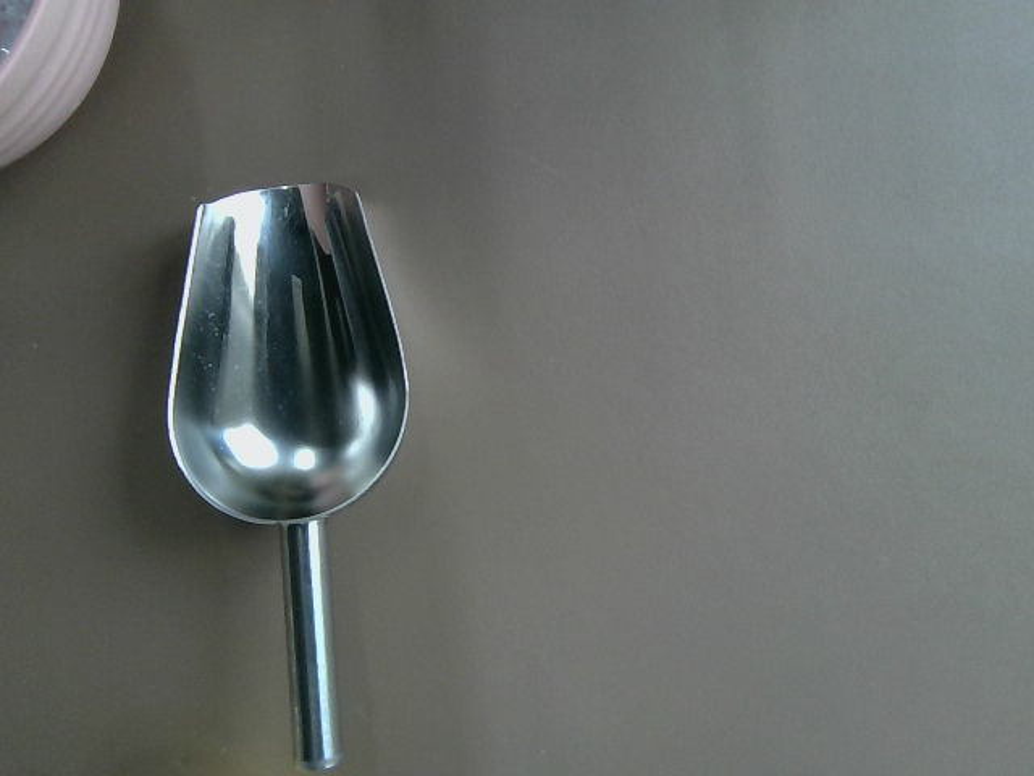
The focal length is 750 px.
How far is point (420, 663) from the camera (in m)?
0.336
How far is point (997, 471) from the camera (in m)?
0.325
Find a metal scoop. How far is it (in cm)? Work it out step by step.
Pixel: (293, 372)
Edges: (184, 476), (382, 476)
Size in the image = 382 - 184 = 198 px
True size ~ 7.7 cm
Distance from the camera = focal length * true size / size in the image = 750 * 7.7 / 198 = 29.2 cm
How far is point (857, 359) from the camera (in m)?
0.326
